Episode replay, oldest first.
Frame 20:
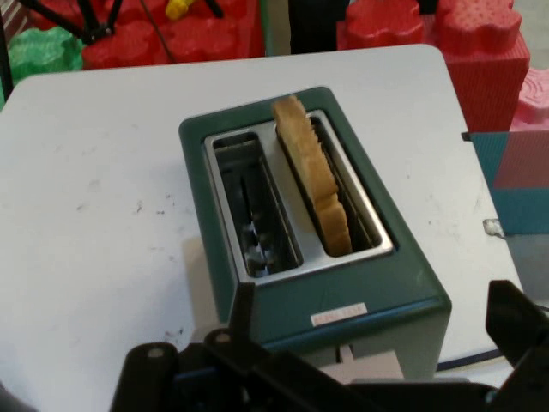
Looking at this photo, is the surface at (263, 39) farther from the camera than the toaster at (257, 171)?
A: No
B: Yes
B: Yes
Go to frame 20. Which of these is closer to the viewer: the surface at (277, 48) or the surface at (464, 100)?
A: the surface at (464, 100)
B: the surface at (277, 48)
A: the surface at (464, 100)
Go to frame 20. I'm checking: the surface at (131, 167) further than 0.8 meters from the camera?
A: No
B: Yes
A: No
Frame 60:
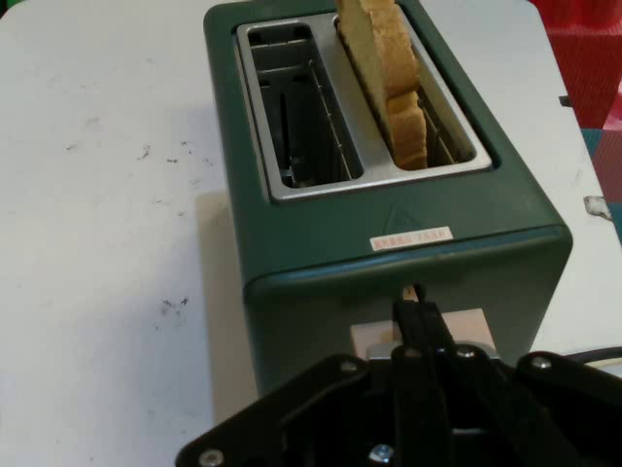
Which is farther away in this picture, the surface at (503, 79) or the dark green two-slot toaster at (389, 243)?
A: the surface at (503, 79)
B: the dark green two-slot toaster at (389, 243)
A: the surface at (503, 79)
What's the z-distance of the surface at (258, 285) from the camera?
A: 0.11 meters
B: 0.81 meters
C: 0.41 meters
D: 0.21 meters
D: 0.21 meters
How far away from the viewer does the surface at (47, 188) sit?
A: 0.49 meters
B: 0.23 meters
A: 0.49 meters
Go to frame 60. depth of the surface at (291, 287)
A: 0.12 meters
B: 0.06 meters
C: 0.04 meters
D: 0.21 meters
D: 0.21 meters
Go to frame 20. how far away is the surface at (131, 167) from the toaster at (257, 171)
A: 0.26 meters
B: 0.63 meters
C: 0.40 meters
A: 0.26 meters
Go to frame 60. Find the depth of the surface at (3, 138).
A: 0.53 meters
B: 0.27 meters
A: 0.53 meters
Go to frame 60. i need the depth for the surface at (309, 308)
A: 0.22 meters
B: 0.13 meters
A: 0.22 meters
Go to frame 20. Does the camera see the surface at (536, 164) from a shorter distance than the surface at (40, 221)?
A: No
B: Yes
A: No
